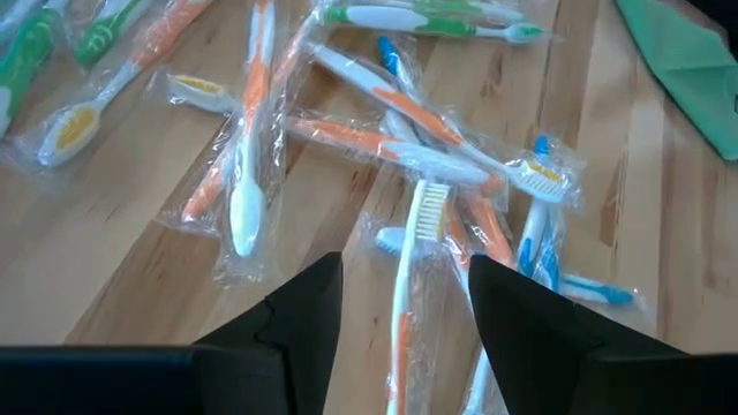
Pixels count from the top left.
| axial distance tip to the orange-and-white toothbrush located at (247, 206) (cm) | 4.9 |
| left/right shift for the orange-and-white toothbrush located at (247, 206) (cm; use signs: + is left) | +6.2 |
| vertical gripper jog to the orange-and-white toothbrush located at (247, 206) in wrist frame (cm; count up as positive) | +0.4 |
